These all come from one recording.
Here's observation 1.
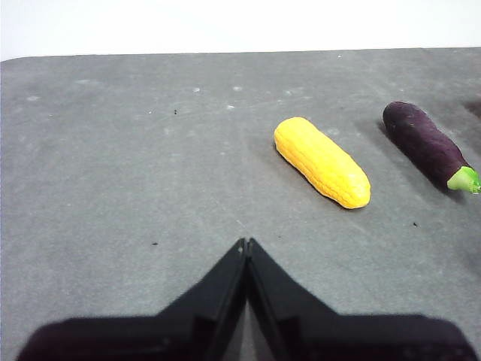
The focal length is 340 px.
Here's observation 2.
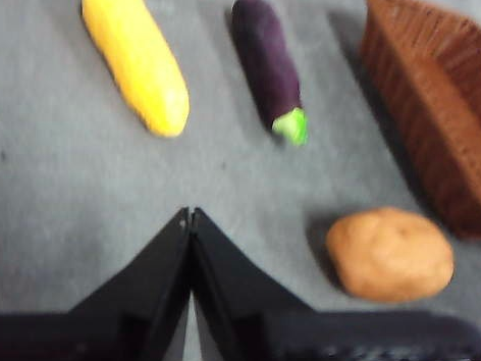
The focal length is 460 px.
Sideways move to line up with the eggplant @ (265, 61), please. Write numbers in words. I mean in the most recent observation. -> right by six centimetres
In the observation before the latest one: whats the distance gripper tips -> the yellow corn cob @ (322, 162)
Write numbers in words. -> twenty centimetres
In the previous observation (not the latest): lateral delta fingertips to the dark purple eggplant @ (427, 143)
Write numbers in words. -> right by eighteen centimetres
